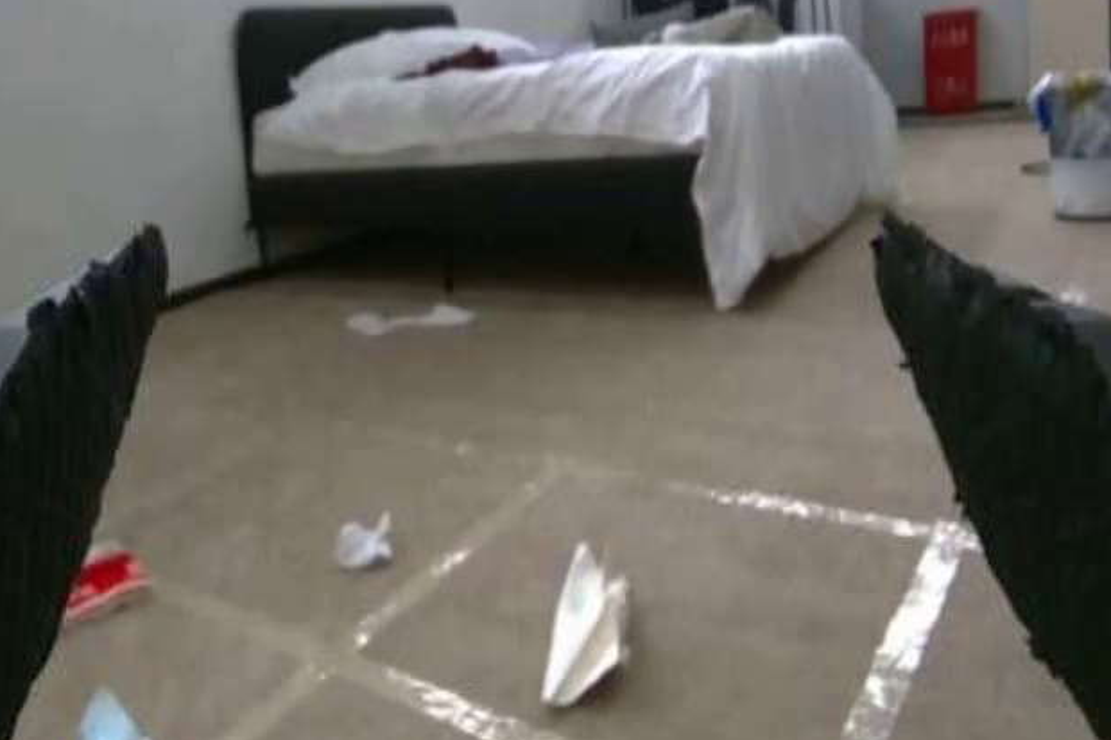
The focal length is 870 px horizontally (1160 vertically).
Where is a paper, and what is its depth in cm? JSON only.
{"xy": [588, 645], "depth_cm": 103.7}
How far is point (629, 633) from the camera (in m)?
1.105
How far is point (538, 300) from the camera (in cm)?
276.5
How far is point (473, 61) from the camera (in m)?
3.350
